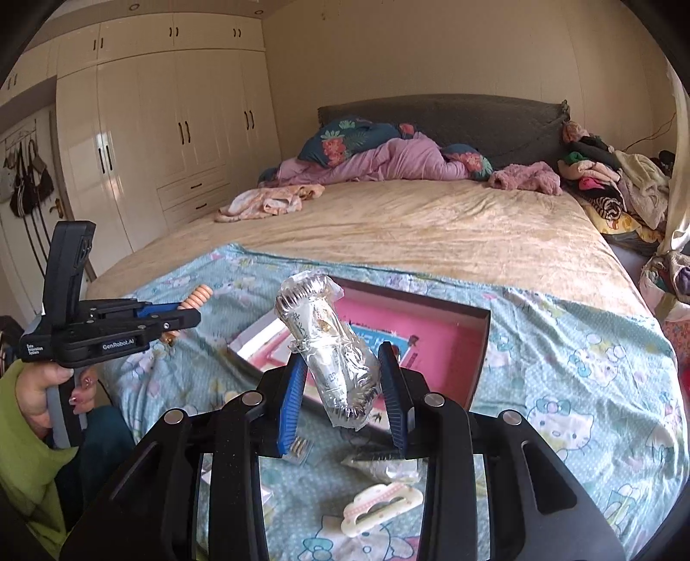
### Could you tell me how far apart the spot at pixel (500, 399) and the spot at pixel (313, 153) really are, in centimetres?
148.1 cm

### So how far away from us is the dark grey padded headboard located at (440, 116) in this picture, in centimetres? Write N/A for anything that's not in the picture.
161.1 cm

